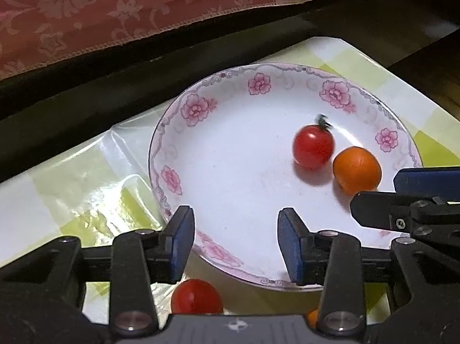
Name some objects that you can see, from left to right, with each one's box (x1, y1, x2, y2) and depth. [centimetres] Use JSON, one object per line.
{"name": "white floral plate", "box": [149, 63, 421, 290], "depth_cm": 25.9}
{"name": "red cherry tomato", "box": [171, 279, 224, 314], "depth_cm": 17.1}
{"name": "red cherry tomato", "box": [293, 115, 335, 170], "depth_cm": 23.8}
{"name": "orange cherry tomato", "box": [332, 146, 382, 196], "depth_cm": 22.0}

